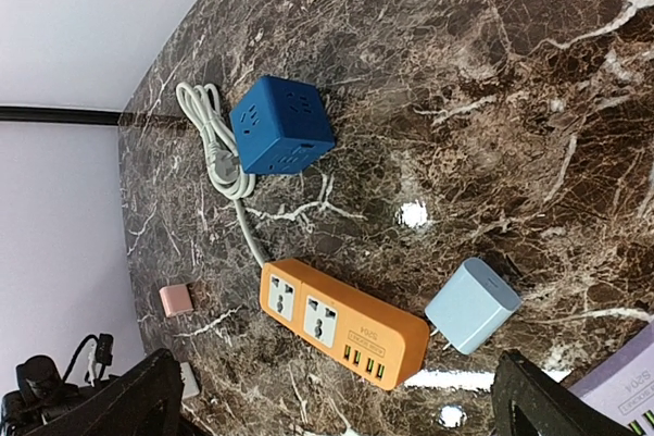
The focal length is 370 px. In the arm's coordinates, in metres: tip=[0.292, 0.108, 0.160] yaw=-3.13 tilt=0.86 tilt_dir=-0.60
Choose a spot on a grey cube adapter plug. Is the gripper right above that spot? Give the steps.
Grey cube adapter plug: at (476, 301)
Going straight down, the gripper lands at: (513, 273)
Gap right in the image ≈ -0.014 m
Gap up in the image ≈ -0.013 m
Image right, in the arm's axes = (cos(yaw), sin(yaw)) = (cos(-3.13), sin(-3.13)) = (-1.000, -0.012)
Image up, in the arm's axes = (-sin(yaw), cos(yaw)) = (0.012, -1.000)
Move = gap right × image right + gap up × image up = -0.014 × (-1.000, -0.012) + (-0.013) × (0.012, -1.000) = (0.014, 0.013) m
Target = tip + move = (0.292, 0.108) + (0.014, 0.013) = (0.306, 0.121) m
Length of the move = √(0.014² + 0.013²) = 0.019 m
Lined up (within 0.02 m)? 0.019 < 0.02, so yes
